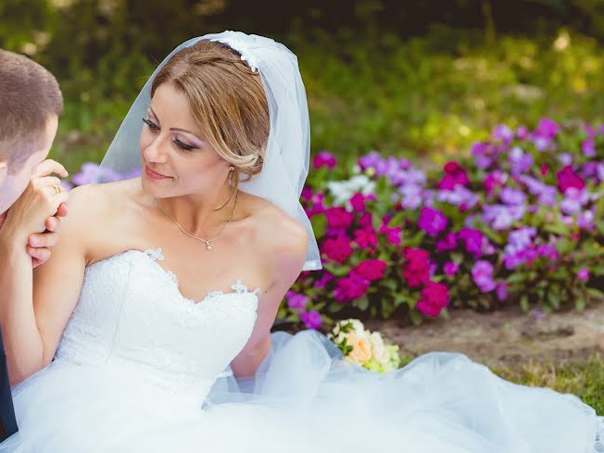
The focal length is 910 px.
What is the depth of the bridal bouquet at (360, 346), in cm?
375.4
